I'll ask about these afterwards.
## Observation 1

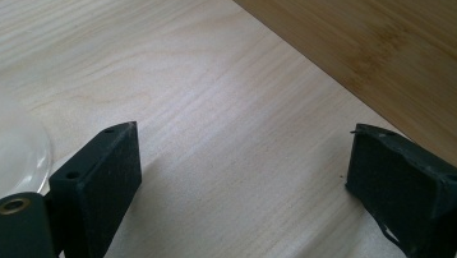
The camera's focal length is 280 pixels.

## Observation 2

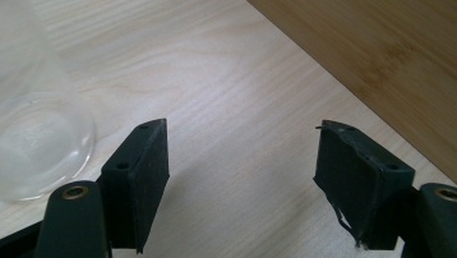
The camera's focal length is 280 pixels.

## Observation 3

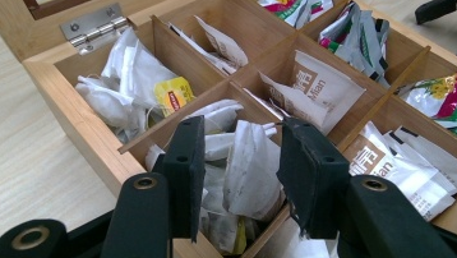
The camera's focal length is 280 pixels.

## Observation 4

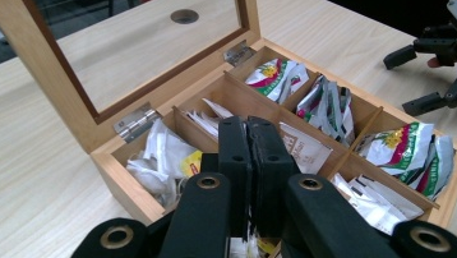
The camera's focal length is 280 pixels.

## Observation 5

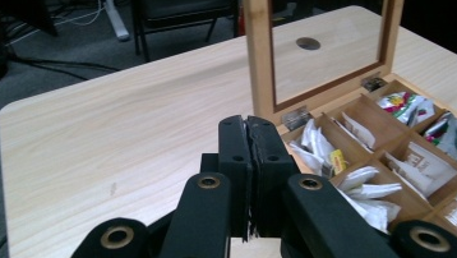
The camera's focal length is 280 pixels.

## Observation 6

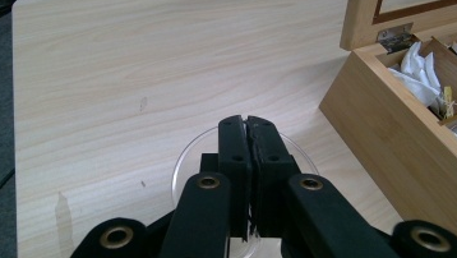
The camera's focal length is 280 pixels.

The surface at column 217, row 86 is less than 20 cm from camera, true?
no

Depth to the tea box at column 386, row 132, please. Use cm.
21.5 cm

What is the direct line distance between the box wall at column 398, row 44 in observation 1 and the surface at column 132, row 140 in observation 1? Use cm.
9.3 cm

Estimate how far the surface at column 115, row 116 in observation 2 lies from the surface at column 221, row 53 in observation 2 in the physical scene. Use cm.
6.4 cm

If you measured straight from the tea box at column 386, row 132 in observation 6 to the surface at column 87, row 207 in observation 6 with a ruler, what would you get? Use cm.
23.5 cm

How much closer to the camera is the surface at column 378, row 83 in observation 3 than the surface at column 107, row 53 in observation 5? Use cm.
143.8 cm

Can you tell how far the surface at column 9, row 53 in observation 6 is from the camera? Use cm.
114.3 cm

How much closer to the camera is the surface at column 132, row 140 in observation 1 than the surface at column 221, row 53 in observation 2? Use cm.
6.5 cm

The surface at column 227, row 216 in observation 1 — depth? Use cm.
9.8 cm

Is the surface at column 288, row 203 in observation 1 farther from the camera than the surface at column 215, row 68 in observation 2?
no

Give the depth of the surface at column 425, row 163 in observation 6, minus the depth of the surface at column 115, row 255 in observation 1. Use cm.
10.2 cm

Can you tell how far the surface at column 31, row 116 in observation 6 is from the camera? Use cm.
24.7 cm

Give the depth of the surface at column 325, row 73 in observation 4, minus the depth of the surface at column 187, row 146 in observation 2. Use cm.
17.2 cm

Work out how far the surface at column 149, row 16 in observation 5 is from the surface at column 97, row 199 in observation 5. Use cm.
95.5 cm

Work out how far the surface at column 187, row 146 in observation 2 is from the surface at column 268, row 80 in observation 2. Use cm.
5.4 cm

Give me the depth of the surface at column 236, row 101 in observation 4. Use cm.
29.3 cm

